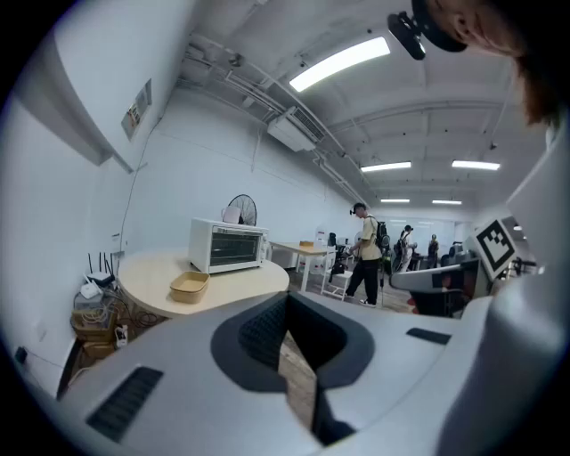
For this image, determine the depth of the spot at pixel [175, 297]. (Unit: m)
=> 0.338 m.
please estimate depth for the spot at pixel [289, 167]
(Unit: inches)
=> 116.7 in.
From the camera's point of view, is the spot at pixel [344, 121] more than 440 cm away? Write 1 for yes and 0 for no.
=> 0
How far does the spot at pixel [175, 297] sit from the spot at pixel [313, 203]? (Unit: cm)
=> 361.9 cm.
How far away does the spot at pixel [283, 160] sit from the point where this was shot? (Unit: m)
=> 2.816 m.
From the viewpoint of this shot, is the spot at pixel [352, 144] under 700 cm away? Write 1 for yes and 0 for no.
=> 1
